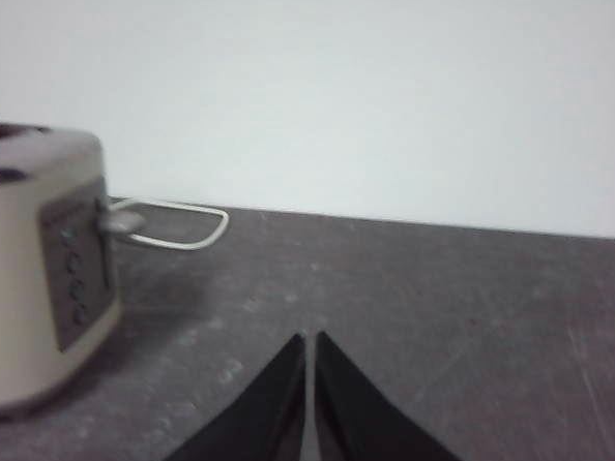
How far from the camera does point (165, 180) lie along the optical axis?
75.0 cm

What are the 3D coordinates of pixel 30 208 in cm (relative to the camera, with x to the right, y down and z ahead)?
(-16.6, -1.3, 28.2)

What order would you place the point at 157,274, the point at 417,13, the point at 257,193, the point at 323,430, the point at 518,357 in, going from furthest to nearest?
the point at 257,193
the point at 417,13
the point at 157,274
the point at 518,357
the point at 323,430

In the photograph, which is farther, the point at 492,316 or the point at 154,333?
the point at 492,316

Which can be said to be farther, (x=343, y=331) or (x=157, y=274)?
(x=157, y=274)

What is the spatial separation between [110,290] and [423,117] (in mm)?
491

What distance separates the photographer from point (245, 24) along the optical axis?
64.9 cm

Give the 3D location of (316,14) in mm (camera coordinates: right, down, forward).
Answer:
(12, -292, 637)

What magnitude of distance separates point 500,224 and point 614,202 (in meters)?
0.16

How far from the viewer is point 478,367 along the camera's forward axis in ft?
1.35

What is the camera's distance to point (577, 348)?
0.45m

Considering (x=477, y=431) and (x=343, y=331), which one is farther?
(x=343, y=331)

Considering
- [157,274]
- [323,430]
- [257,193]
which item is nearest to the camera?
[323,430]

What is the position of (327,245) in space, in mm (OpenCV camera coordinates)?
(28, 21, 648)

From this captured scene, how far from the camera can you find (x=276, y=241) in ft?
2.13

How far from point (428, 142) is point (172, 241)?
15.47 inches

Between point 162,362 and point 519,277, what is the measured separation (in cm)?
43.8

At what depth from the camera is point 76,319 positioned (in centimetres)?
33.6

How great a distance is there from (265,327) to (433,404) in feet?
0.56

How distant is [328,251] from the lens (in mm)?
629

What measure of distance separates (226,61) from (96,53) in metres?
0.19

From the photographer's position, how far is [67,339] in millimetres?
330

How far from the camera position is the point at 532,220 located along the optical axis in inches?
28.52
